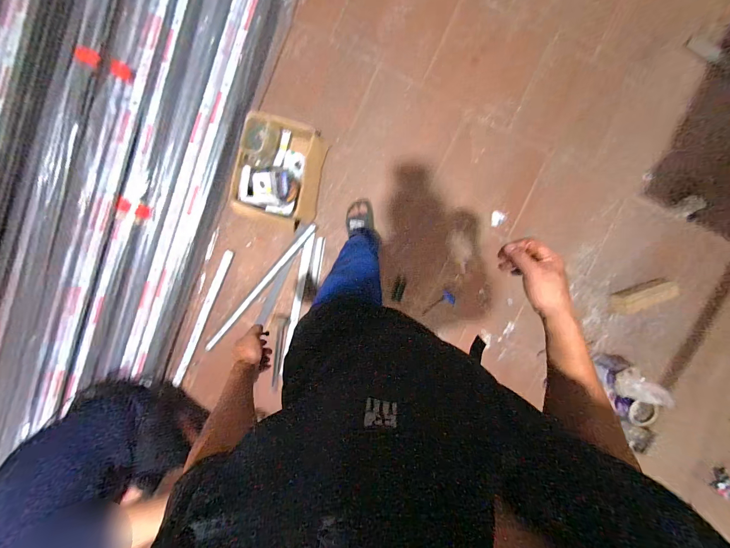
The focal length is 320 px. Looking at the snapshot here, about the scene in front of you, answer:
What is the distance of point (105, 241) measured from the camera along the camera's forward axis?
4.053 ft

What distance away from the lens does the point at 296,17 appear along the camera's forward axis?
122.3cm

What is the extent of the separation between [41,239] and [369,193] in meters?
1.226

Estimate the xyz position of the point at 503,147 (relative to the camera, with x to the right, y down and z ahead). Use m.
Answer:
(0.578, -0.530, 1.331)

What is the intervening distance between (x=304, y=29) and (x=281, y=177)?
627mm

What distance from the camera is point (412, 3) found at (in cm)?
126.8

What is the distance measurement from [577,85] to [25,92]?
2.067 metres

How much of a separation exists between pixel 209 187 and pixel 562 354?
126.3 centimetres

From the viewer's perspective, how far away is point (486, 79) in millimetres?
1287

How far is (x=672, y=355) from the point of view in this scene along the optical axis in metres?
1.538

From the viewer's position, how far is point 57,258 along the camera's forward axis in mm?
1174

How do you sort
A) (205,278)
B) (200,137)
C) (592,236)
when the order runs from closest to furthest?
(200,137), (205,278), (592,236)

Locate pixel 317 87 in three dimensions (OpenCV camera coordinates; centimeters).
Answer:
(-19.3, -75.0, 128.5)

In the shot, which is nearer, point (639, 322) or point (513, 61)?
point (513, 61)

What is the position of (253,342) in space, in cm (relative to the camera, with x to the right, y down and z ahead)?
(-22.1, 13.5, 62.9)

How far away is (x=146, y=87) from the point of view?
1.170 metres

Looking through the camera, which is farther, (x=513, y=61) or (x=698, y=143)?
(x=698, y=143)

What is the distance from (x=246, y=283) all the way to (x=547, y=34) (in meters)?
1.566

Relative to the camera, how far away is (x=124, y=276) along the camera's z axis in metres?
1.301

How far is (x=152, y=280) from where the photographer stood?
4.238 feet

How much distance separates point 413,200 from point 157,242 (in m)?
1.096

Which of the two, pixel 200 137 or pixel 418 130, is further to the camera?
pixel 418 130

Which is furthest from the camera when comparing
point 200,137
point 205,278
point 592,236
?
point 592,236
